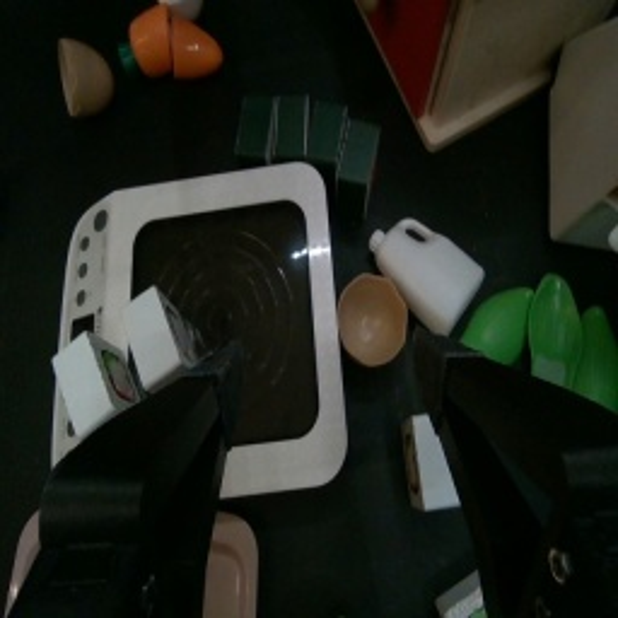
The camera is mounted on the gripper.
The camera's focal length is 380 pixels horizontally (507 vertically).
Query: Which one is closer up, the surface at column 372, row 527 or the surface at column 175, row 179?
Result: The surface at column 372, row 527.
Query: Which is farther from the spot the photo was taken from, the surface at column 336, row 452 or the white scale at column 213, row 223?
Result: The white scale at column 213, row 223.
Query: distance camera the surface at column 269, row 203
Roughly is fine.
Result: About 27 centimetres.
Query: Estimate depth: the surface at column 42, row 418. Roughly is fine.
Result: About 29 centimetres.
Query: How far does the camera sit from the surface at column 486, row 121? Roughly is fine.
Result: About 31 centimetres.
